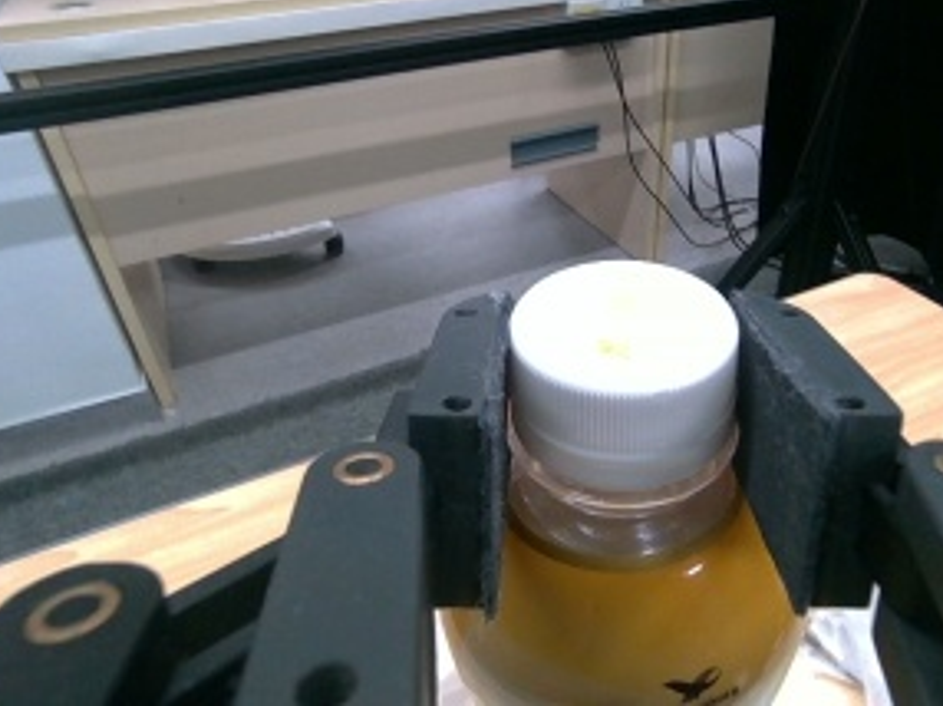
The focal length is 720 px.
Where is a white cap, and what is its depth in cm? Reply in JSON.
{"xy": [624, 328], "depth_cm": 9.2}
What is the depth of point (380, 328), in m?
1.667
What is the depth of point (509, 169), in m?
1.550
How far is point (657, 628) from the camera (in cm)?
8.4
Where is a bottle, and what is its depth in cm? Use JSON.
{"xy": [644, 615], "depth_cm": 8.4}
